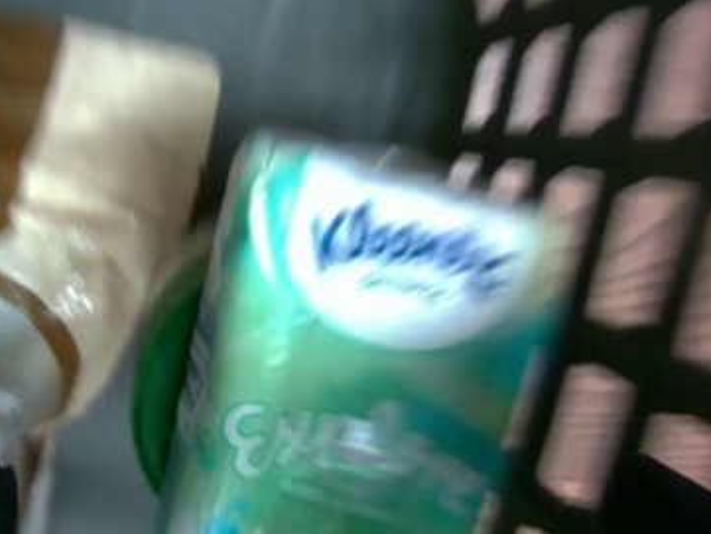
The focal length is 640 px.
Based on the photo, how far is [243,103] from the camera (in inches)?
7.49

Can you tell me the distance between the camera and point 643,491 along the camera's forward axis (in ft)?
0.29

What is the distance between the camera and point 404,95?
0.20m

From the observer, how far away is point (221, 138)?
0.19 metres

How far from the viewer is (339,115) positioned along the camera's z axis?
197mm

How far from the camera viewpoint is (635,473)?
0.304 ft

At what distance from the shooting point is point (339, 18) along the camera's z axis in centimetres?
19.0

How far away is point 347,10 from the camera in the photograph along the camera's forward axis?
190 mm

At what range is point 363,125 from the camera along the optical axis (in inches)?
7.84
